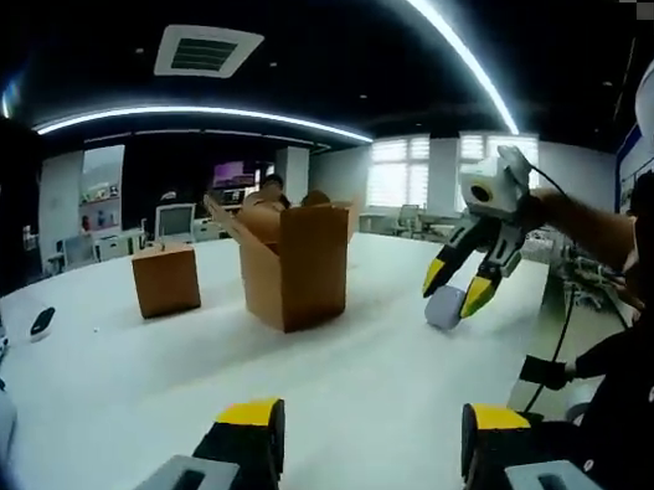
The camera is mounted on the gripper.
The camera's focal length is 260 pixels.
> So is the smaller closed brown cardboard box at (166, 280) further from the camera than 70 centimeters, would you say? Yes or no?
no
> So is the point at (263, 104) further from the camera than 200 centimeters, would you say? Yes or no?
yes
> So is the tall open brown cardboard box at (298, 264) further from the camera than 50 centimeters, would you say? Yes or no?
no
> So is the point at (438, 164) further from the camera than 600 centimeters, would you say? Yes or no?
no
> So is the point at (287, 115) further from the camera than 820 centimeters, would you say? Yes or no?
no
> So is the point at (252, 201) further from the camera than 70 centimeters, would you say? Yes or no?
no
